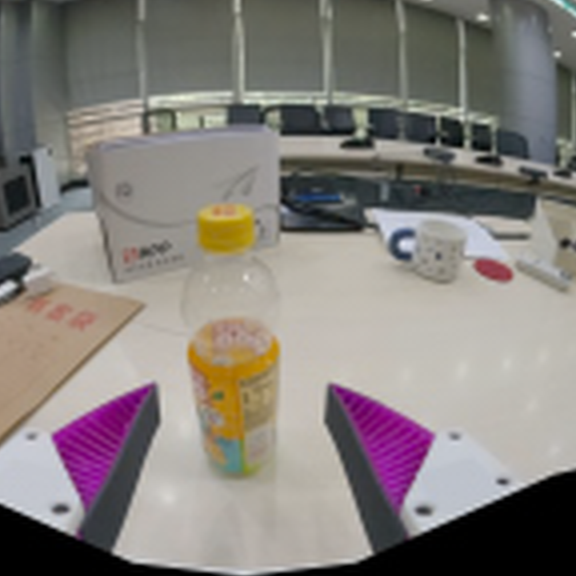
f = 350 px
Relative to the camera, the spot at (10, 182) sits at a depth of 261.6 cm.
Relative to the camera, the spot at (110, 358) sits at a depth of 37.6 cm.
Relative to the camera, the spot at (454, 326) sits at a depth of 45.0 cm.
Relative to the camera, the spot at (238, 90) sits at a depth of 444.6 cm.
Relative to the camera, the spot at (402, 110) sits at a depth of 510.3 cm.
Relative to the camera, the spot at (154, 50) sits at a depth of 386.0 cm.
